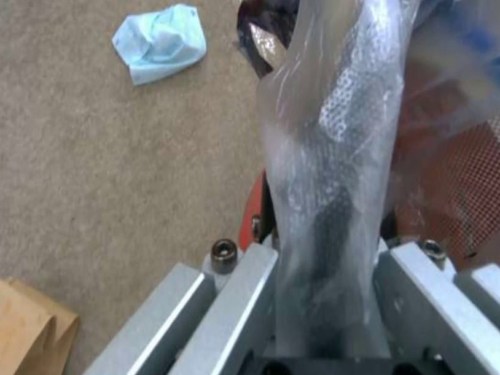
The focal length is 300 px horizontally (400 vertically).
In the real world, the longest dimension of the blue tissue is about 0.123 metres.
The blue tissue sits 0.405 metres from the camera.
